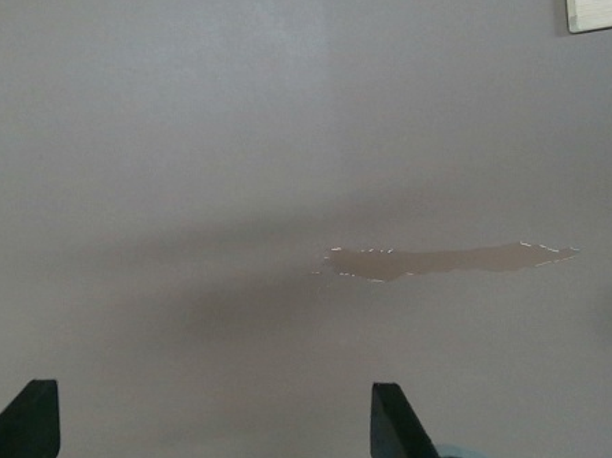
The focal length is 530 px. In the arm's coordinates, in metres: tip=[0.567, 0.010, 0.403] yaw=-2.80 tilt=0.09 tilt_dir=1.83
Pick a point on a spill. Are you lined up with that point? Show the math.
Spill: pixel (373, 264)
Going straight down, the gripper lands at: (243, 186)
Offset right in the picture ≈ 0.142 m
Offset up in the picture ≈ -0.091 m
Picture right, in the arm's axes = (cos(yaw), sin(yaw)) = (cos(-2.80), sin(-2.80)) = (-0.942, -0.335)
Picture up, in the arm's axes = (-sin(yaw), cos(yaw)) = (0.335, -0.942)
Move = offset right × picture right + offset up × picture up = 0.142 × (-0.942, -0.335) + (-0.091) × (0.335, -0.942) = (-0.164, 0.038) m
Target = tip + move = (0.567, 0.010) + (-0.164, 0.038) = (0.403, 0.048) m
Distance to move = √((-0.164)² + 0.038²) = 0.168 m
Lined up (within 0.02 m)? 0.168 ≥ 0.02, so no
